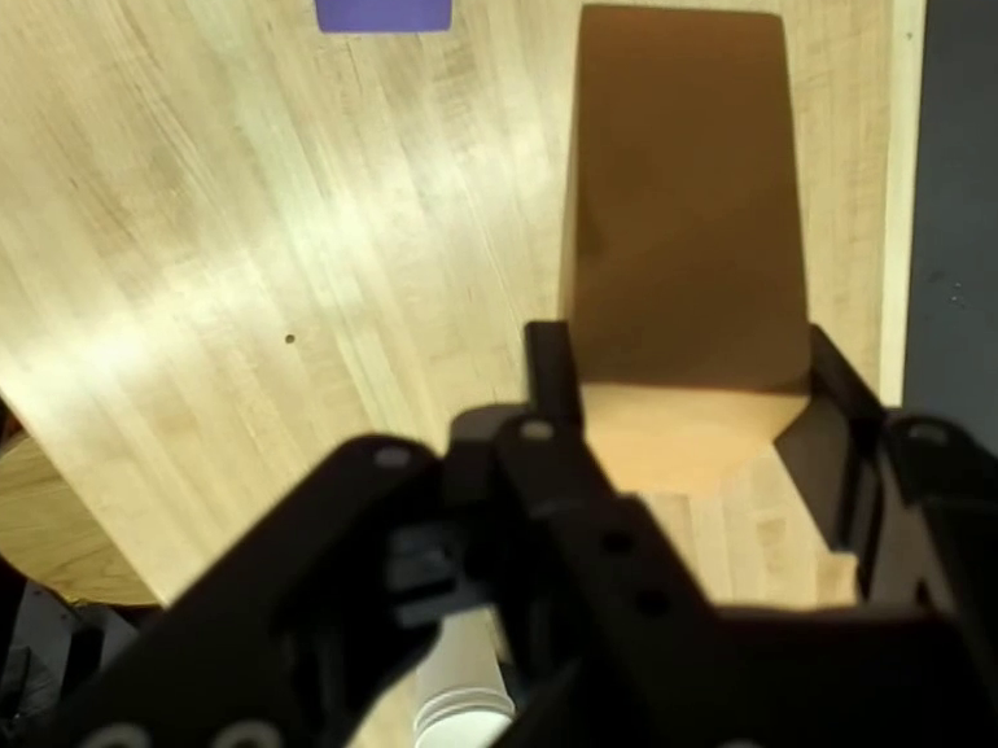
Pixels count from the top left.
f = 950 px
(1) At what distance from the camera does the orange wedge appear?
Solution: About 16.3 centimetres
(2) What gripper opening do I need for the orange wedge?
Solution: About 4.0 centimetres
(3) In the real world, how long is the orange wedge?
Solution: About 9.3 centimetres
